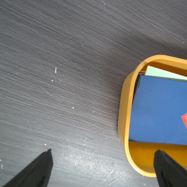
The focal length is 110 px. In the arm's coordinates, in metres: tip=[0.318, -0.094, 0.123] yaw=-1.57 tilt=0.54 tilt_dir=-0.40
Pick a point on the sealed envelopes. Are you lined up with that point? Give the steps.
Sealed envelopes: pixel (171, 117)
Going straight down, the gripper lands at: (86, 127)
Error right in the image ≈ 0.130 m
Error up in the image ≈ 0.021 m
Image right, in the arm's axes = (cos(yaw), sin(yaw)) = (cos(-1.57), sin(-1.57)) = (0.001, -1.000)
Image up, in the arm's axes = (-sin(yaw), cos(yaw)) = (1.000, 0.001)
Move = error right * image right + error up * image up = 0.130 * (0.001, -1.000) + 0.021 * (1.000, 0.001) = (0.021, -0.130) m
New position = tip + move = (0.318, -0.094) + (0.021, -0.130) = (0.339, -0.224) m
Length of the move = sqrt(0.021^2 + (-0.130)^2) = 0.132 m
Lined up (within 0.02 m)? 0.132 >= 0.02, so no
